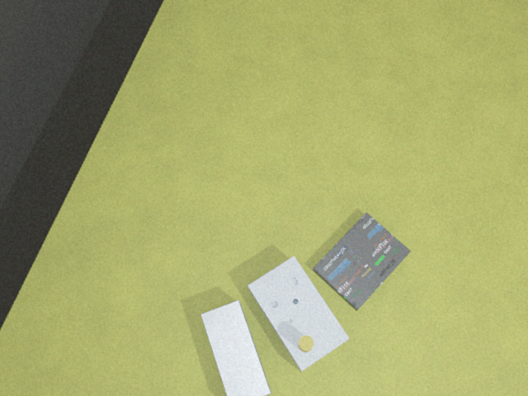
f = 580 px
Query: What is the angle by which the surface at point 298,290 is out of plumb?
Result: 90°
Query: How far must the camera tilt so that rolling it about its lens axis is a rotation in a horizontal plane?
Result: 19°
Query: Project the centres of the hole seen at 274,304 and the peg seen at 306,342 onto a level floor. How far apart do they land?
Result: 2.4 inches
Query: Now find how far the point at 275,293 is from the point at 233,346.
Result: 3.2 inches
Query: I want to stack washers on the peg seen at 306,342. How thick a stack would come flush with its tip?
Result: 1.3 inches
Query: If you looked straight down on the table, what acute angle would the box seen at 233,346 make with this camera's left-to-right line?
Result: 70°
